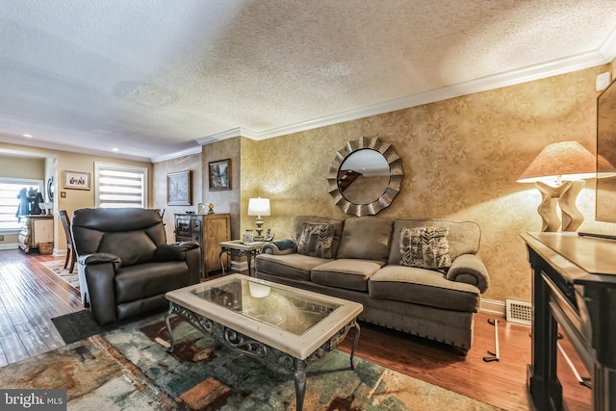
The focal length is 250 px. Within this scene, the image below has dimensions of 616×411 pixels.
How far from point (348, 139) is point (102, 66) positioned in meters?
2.71

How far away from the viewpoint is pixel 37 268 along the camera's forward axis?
419 cm

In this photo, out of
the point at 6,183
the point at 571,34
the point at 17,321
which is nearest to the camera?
the point at 571,34

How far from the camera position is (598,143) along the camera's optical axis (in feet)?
5.11

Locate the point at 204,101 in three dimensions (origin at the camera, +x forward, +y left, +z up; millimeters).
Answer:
(3008, 1262, 1268)

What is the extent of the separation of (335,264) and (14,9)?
2970 mm

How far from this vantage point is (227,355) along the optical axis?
1.76m

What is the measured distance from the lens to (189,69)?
229 centimetres

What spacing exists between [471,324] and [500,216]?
1267 millimetres

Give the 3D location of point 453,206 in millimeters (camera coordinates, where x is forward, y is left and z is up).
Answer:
(2682, -1586, -10)

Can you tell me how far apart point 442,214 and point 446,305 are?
4.02ft

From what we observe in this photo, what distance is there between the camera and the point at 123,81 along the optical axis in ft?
8.23

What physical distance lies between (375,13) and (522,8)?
0.93 m

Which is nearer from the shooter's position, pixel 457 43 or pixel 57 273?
pixel 457 43

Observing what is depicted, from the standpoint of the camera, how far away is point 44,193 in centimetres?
621

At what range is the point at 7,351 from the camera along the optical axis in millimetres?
1773

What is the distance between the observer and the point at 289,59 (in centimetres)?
212

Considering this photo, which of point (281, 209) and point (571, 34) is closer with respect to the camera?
point (571, 34)

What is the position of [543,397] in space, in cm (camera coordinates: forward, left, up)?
(131, -125, -102)

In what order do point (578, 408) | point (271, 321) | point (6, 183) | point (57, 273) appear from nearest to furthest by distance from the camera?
point (578, 408)
point (271, 321)
point (57, 273)
point (6, 183)

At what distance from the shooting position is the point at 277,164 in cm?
411

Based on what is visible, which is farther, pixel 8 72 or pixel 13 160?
pixel 13 160

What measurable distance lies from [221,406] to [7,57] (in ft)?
10.4
